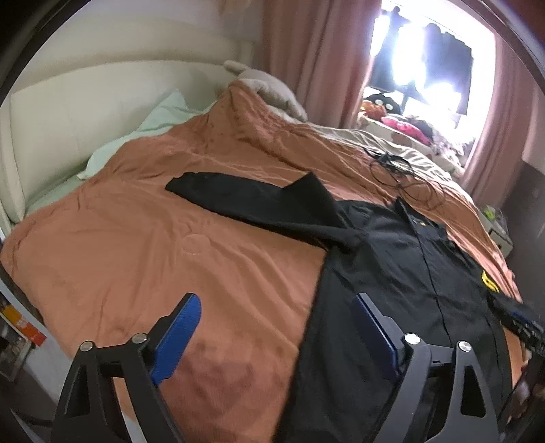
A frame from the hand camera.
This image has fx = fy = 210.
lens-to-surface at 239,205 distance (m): 0.447
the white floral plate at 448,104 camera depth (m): Can't see any white floral plate.
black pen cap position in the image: Black pen cap not found.
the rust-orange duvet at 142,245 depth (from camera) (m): 0.312
